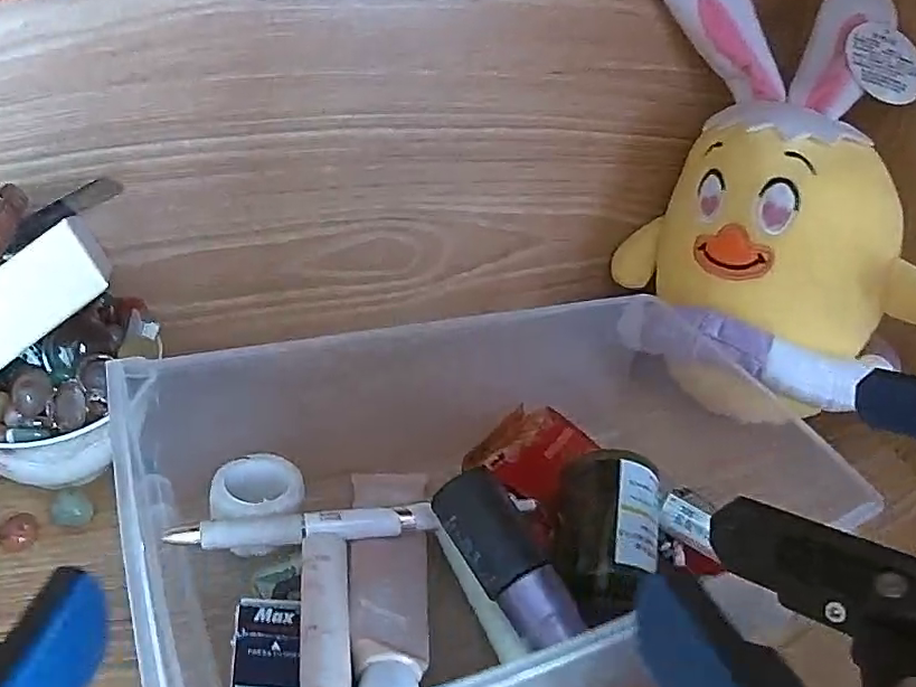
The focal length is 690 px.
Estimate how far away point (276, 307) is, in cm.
36.5
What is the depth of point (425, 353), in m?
0.286
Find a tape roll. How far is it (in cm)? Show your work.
Position in the image: (257, 485)
Edges: (209, 490), (303, 481)
Size in pixels = sqrt((303 - 209)^2 + (490 - 481)^2) = 94 px
Physical size ≈ 3.7 cm
Depth = focal length * physical size / size in pixels = 690 * 3.7 / 94 = 27.2 cm
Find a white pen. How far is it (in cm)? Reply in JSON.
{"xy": [319, 526], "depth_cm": 24.7}
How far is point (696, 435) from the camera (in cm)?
30.2
